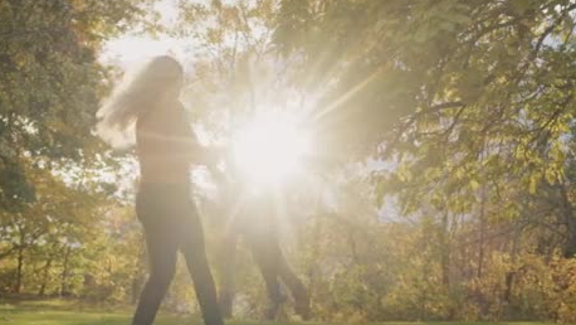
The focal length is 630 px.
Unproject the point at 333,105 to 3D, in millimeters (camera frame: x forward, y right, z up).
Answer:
(8623, 620, 774)

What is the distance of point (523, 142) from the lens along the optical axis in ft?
39.8

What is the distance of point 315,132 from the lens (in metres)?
8.90

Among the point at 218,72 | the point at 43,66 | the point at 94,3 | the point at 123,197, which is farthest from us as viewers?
the point at 123,197

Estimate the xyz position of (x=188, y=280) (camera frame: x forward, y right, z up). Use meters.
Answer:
(46.97, -7.48, -8.80)

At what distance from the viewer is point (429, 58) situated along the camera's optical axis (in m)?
7.79

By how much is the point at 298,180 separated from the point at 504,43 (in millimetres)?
16378

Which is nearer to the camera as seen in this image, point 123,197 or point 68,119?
point 68,119

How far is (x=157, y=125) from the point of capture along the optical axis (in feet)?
20.8

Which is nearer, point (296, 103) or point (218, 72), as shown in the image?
point (296, 103)

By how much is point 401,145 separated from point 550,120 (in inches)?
142

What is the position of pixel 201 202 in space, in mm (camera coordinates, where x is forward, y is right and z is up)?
(35782, -4898, -2252)

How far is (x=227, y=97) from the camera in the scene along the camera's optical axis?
26.7m

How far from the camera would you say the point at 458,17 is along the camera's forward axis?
628cm

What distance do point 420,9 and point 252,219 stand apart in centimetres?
1190

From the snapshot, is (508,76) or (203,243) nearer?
(203,243)

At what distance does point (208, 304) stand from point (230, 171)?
13.7 m

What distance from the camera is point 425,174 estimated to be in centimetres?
1011

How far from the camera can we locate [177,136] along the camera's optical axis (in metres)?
6.33

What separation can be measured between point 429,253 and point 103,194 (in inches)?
675

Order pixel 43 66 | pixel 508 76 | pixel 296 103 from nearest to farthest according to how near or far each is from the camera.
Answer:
pixel 508 76 < pixel 296 103 < pixel 43 66

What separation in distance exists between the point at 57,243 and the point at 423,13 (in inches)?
1934

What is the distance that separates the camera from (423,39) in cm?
614
